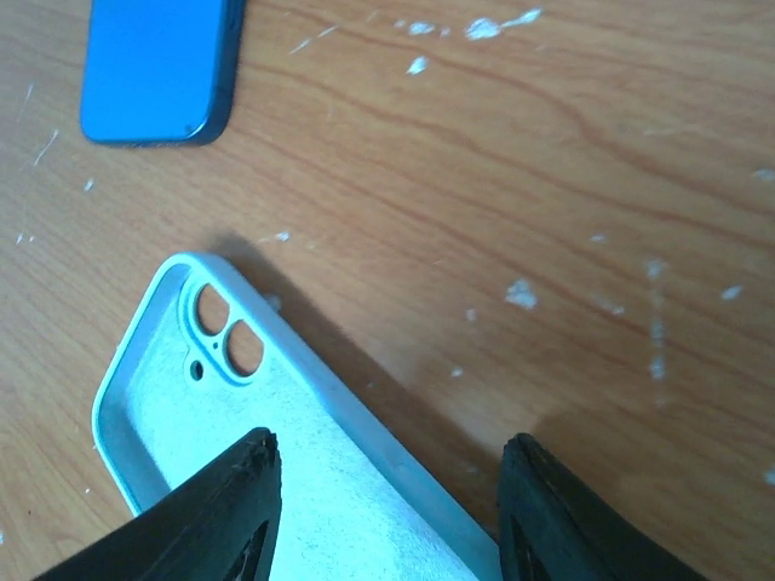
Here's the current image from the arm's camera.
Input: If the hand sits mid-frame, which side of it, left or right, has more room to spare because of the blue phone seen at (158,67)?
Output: Right
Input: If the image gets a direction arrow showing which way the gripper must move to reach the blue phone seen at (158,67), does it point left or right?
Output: Left
